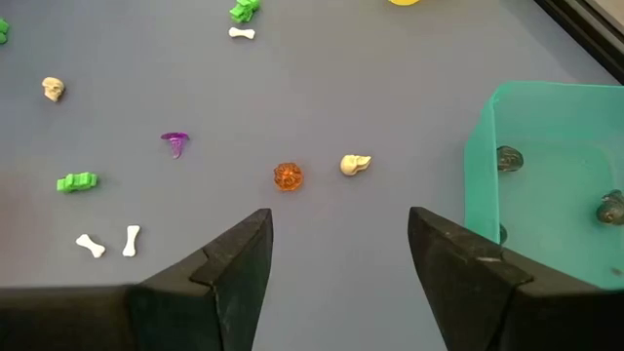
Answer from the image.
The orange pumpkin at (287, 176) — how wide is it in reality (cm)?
2.4 cm
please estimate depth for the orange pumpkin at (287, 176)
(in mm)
258 mm
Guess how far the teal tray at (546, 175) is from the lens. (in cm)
24.6 cm
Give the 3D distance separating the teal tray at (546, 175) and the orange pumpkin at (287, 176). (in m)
0.204 m
